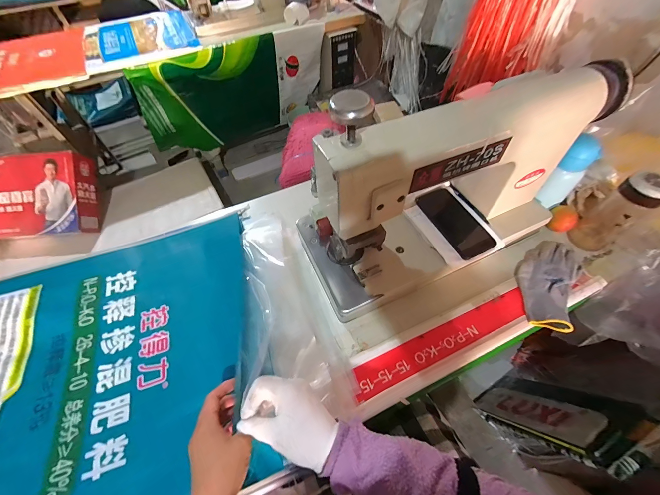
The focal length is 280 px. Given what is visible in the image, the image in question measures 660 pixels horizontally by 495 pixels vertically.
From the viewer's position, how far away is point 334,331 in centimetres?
51.5

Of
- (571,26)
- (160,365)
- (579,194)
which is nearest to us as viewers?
(160,365)

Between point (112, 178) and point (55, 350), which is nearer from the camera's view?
point (55, 350)

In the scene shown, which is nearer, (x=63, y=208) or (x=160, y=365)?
(x=160, y=365)

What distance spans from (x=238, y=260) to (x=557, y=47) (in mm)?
1120

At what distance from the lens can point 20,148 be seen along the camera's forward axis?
3.945 ft

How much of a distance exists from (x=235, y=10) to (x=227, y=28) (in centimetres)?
14.5

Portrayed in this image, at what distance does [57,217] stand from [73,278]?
3.068 feet

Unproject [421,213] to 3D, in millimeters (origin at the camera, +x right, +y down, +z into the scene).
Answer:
(190, -71, 581)

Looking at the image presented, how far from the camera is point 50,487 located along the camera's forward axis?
0.367 meters

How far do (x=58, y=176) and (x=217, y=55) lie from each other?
845mm

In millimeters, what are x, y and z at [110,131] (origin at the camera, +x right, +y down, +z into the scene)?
(-1466, -776, 1870)

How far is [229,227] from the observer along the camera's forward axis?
0.573 m

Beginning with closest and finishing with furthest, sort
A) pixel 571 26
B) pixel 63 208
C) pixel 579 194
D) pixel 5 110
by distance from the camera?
1. pixel 579 194
2. pixel 571 26
3. pixel 63 208
4. pixel 5 110

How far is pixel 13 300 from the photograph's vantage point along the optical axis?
0.514 meters

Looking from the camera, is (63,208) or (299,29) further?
(299,29)

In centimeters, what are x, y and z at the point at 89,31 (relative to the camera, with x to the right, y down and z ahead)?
(-109.6, -98.2, 127.3)

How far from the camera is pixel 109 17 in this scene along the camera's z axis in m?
1.529

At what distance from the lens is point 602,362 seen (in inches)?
30.28

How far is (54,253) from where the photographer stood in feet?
3.937

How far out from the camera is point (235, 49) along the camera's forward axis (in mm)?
1262

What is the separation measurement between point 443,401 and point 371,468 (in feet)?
2.822

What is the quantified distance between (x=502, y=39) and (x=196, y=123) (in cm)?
135.4
